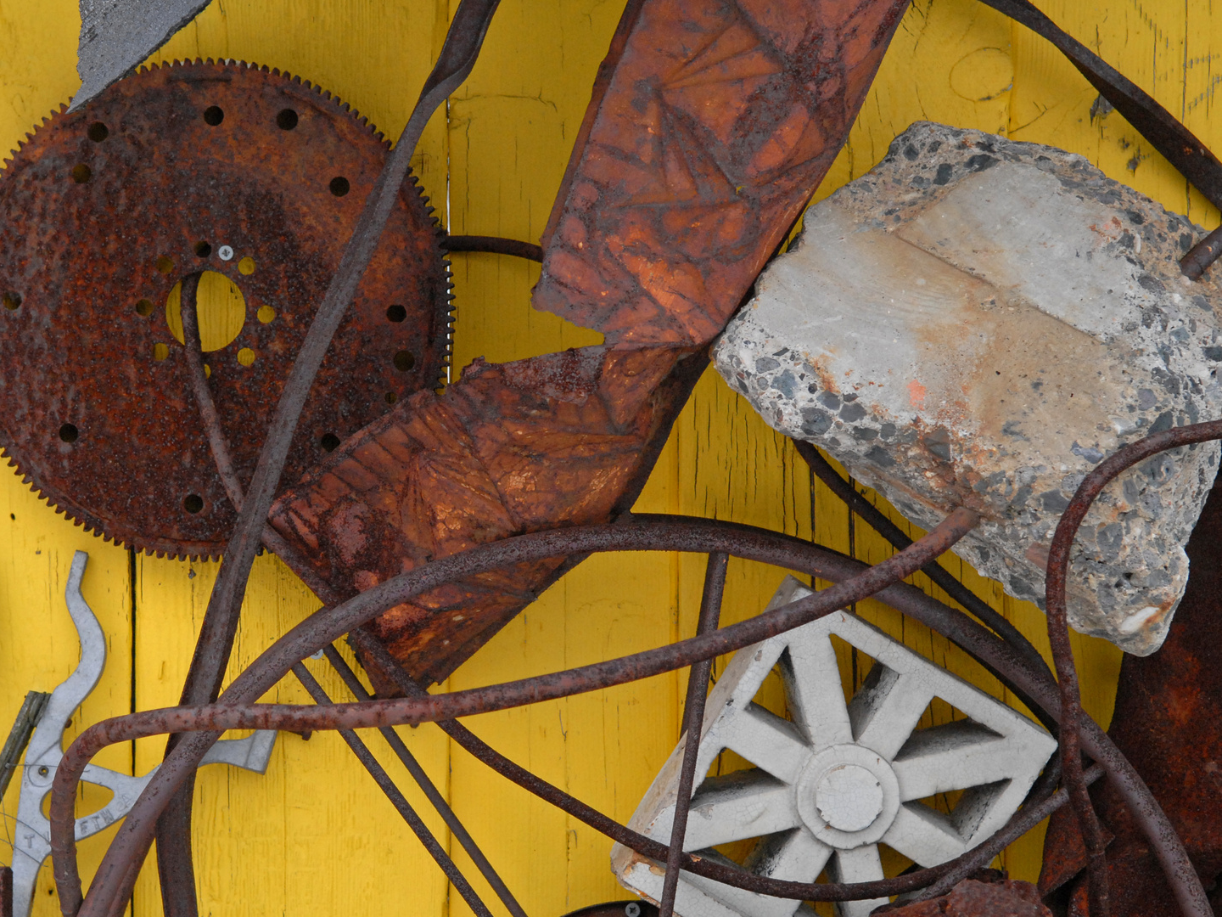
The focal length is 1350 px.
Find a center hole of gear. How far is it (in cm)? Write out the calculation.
Location: (210, 311)
Endpoints: (168, 324), (243, 301)
Size in pixels = sqrt((243 - 168)^2 + (324 - 301)^2) = 78 px
Real size ≈ 5.4 cm
Depth = focal length * real size / size in pixels = 1350 * 5.4 / 78 = 93.5 cm
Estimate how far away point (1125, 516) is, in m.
0.737
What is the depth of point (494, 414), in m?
0.746
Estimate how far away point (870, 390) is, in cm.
72.6
